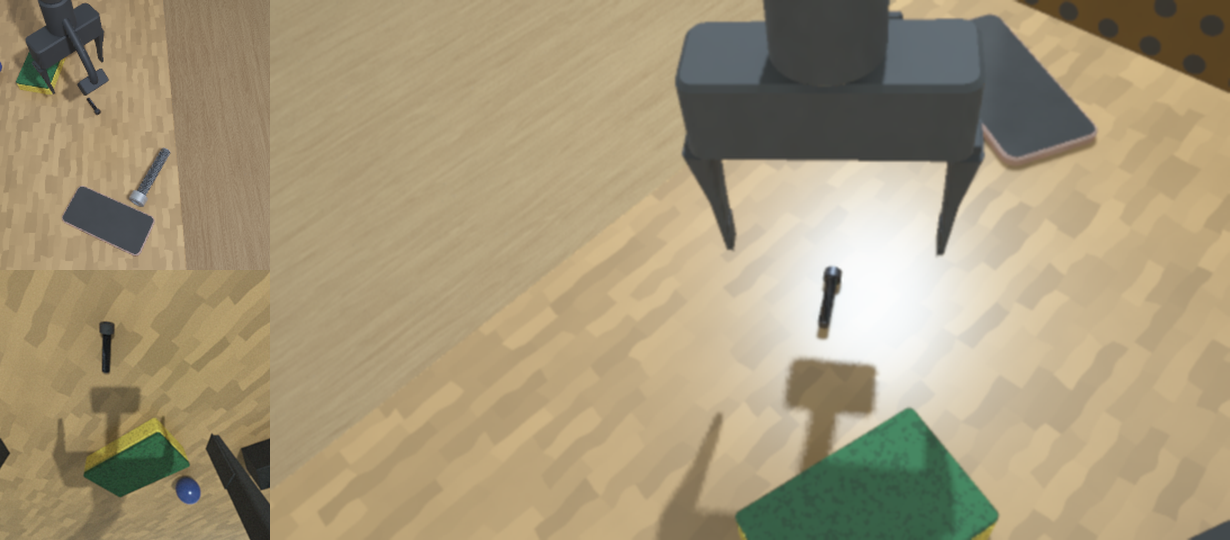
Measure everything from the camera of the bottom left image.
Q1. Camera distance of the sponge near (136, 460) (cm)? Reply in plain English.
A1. Along the camera's viewing axis, the sponge near (136, 460) is 20.5 centimetres out.

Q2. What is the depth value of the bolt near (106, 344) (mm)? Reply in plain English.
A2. The bolt near (106, 344) appears at a camera distance of 139 millimetres.

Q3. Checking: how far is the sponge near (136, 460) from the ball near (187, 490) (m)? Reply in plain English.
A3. The vector from the sponge near (136, 460) to the ball near (187, 490) has a length of 0.110 metres.

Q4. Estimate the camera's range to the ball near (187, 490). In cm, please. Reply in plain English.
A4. In camera coordinates, the ball near (187, 490) has a depth of 26.1 centimetres.

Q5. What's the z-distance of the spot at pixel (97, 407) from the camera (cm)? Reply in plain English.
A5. The z-distance from the camera to the spot at pixel (97, 407) is 19.0 centimetres.

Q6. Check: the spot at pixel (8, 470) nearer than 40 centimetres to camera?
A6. Yes

